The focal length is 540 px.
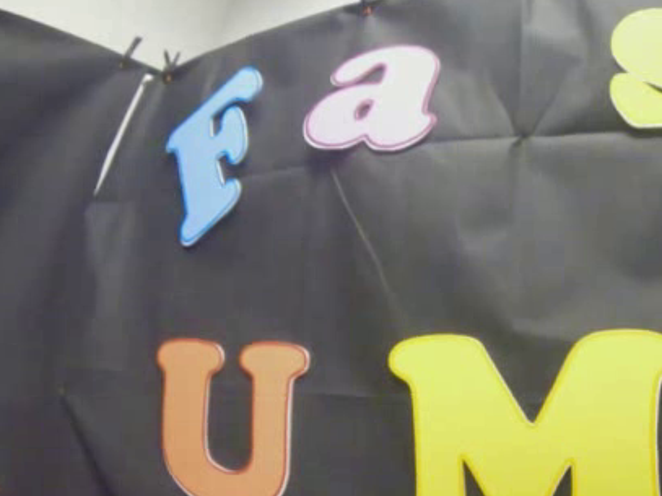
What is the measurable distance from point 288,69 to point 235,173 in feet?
0.820

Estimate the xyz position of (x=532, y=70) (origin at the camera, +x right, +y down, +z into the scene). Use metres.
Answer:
(0.265, -0.306, 0.718)

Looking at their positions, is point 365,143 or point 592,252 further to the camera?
point 365,143

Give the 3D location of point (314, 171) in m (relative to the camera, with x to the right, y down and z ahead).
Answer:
(-0.032, -0.138, 0.859)

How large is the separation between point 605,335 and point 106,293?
0.777 metres

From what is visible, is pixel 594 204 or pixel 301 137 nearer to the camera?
pixel 594 204

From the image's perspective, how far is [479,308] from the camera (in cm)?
64.0

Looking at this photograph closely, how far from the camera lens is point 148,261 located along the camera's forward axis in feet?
2.877

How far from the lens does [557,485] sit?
51.5cm

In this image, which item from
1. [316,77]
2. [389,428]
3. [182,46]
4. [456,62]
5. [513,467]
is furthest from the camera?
[182,46]

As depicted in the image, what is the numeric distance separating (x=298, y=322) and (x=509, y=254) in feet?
1.047

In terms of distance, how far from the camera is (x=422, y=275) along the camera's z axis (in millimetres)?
699

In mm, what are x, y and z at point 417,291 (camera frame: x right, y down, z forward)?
(114, 64, 697)

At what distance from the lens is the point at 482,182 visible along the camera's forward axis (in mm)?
695

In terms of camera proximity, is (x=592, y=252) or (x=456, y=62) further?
(x=456, y=62)

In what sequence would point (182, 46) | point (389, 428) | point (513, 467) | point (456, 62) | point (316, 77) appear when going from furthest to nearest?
point (182, 46) > point (316, 77) > point (456, 62) > point (389, 428) > point (513, 467)

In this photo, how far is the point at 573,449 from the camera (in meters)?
0.518

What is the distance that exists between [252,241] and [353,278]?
0.193 metres

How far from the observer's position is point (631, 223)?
0.570 meters

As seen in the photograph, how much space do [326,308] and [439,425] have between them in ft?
0.823

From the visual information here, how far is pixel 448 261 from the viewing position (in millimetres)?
683

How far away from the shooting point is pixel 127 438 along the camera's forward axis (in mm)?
806

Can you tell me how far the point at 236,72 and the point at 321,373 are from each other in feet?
2.213
